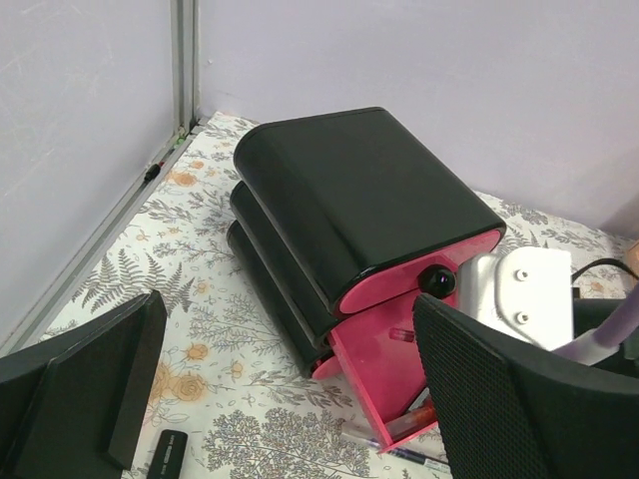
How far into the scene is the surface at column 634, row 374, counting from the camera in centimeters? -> 22.0 cm.
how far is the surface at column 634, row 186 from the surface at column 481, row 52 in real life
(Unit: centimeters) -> 32.9 cm.
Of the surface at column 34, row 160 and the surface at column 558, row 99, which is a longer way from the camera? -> The surface at column 558, row 99.
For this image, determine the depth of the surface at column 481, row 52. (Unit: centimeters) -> 58.6 cm.
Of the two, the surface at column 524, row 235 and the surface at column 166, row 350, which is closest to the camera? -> The surface at column 166, row 350.
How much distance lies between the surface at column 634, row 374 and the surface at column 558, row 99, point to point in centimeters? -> 50.1 cm.
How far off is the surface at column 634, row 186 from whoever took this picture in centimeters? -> 68.4 cm.
